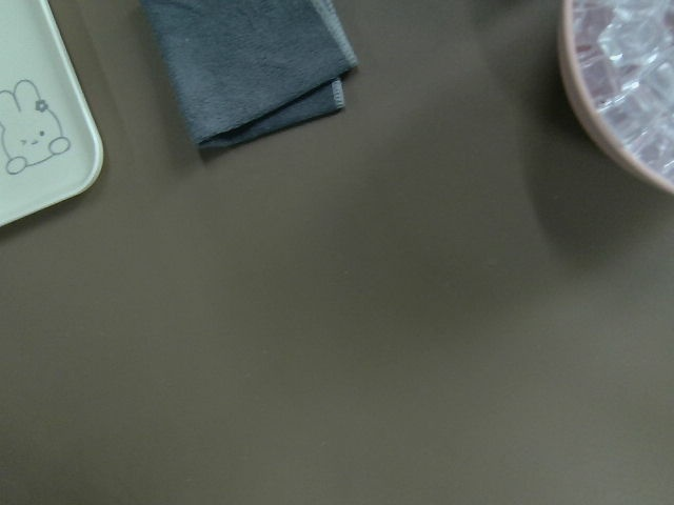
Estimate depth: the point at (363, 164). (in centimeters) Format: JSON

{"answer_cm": 34.4}

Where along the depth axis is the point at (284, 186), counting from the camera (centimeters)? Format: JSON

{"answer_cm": 35.4}

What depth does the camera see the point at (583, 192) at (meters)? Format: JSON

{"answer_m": 0.324}

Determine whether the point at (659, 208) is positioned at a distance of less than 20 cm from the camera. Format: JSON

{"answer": false}

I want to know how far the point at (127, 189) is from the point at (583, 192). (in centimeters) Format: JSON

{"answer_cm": 32.8}

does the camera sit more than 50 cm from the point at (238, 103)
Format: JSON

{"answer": false}

